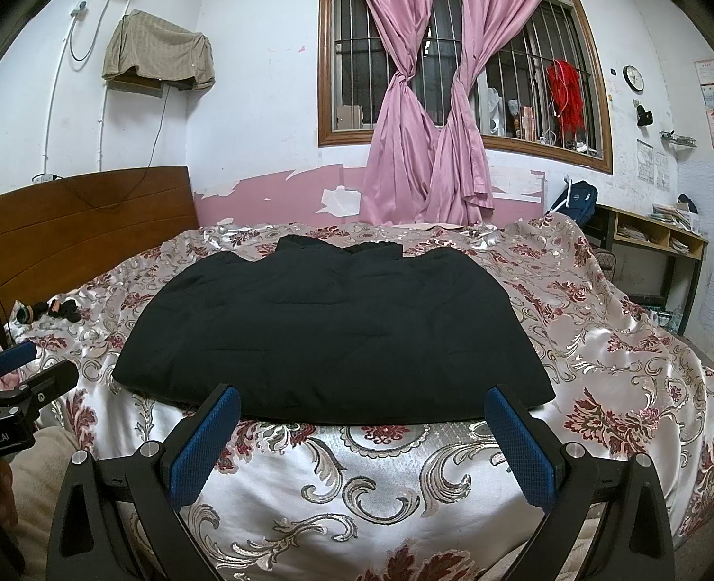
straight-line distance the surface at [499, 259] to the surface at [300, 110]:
128.2 centimeters
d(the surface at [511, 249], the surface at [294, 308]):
105.0 centimeters
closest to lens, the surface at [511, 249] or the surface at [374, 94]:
the surface at [511, 249]
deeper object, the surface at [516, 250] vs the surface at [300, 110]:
the surface at [300, 110]
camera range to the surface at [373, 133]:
136.6 centimeters
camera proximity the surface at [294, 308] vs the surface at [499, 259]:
the surface at [294, 308]
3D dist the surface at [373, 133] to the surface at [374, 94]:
26.0 centimeters
